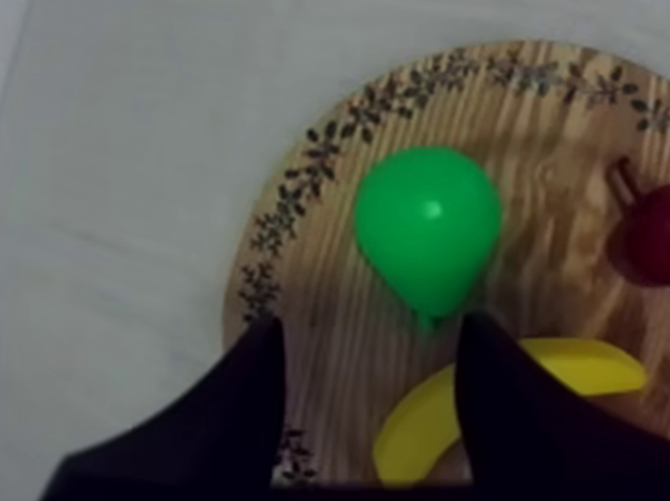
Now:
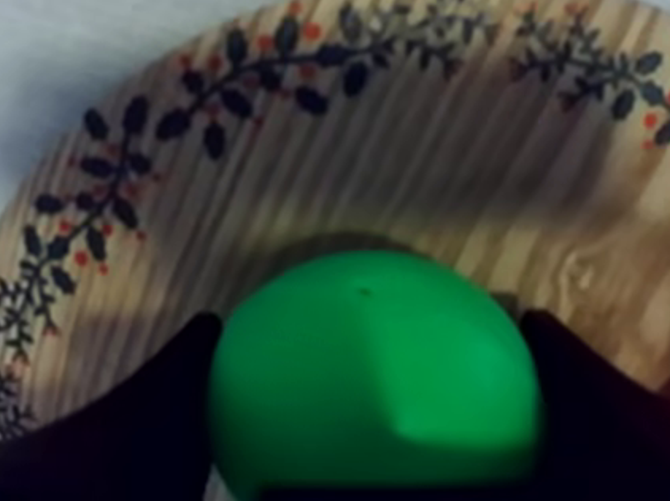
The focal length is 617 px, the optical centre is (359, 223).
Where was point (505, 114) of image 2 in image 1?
[489, 105]
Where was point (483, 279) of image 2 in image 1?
[495, 186]
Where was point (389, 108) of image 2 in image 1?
[438, 111]
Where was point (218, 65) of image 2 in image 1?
[364, 103]
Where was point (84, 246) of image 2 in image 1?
[310, 191]
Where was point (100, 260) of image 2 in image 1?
[318, 197]
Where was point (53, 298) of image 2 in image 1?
[294, 219]
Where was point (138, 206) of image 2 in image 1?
[335, 169]
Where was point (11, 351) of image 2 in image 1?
[270, 251]
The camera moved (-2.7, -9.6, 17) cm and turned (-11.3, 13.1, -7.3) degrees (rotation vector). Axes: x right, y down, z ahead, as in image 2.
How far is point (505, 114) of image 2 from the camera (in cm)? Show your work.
In image 1: (489, 105)
Lens distortion: small
With the camera's turn undone = (489, 105) rotated by (11.3, -13.1, 7.3) degrees = (371, -14)
Parallax in x = 371 - 505 = -134 px
Pixels from centre = 371 - 359 = 12 px
Depth = (focal length × move right - pixels from centre × move ahead) / parallax = (617 × (-2.7) - 12 × 17) / (-134) = (-1665.9 - 204) / (-134) = -1869.9 / (-134) = 14.0 cm
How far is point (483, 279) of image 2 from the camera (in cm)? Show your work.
In image 1: (495, 186)
Lens distortion: small
With the camera's turn undone = (495, 186) rotated by (11.3, -13.1, 7.3) degrees = (365, 72)
Parallax in y = 72 - 279 = -207 px
Pixels from centre = 72 - 223 = -151 px
Depth = (focal length × move down - pixels from centre × move ahead) / parallax = (617 × (-9.6) - (-151) × 17) / (-207) = (-5923.2 - (-2567)) / (-207) = -3356.2 / (-207) = 16.2 cm
